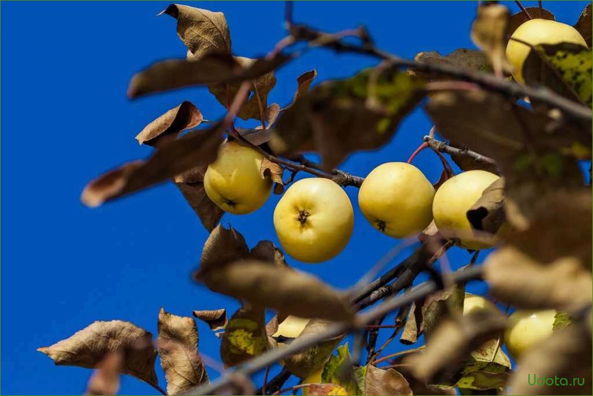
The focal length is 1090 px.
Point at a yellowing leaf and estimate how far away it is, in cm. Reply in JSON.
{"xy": [106, 345], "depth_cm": 68.7}
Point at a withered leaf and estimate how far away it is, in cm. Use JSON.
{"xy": [199, 73], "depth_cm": 48.0}
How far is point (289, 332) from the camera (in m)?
0.736
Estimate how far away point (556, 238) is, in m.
0.448
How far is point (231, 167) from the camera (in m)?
0.756
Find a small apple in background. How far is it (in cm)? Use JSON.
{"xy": [314, 219], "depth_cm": 74.8}
